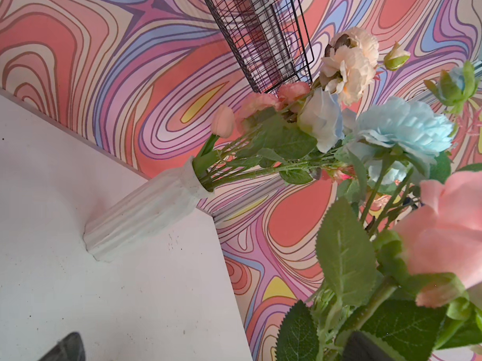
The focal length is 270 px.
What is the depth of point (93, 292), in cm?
44.0
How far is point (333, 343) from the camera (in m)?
0.166
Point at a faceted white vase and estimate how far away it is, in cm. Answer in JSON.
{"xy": [165, 199], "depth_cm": 40.9}
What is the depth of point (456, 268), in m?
0.119
